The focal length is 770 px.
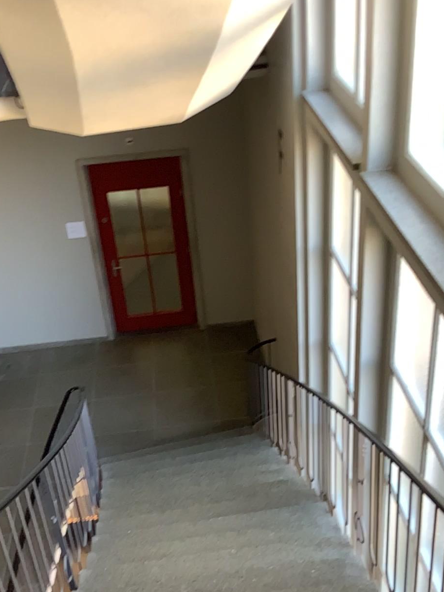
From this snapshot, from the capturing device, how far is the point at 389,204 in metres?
3.88

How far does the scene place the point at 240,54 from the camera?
4731mm

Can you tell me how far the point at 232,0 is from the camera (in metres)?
3.56

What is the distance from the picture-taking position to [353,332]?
15.8ft

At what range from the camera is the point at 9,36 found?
402 cm

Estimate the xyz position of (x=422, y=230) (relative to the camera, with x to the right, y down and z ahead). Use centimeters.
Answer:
(91, -30, 350)

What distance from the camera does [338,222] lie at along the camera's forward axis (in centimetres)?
496

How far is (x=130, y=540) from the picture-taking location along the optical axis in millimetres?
4779

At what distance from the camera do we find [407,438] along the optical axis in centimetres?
426

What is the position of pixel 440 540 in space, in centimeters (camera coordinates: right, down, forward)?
(89, 99, 306)

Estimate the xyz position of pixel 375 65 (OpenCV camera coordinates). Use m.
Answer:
(0.78, -1.16, 4.00)

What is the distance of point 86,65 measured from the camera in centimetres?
426
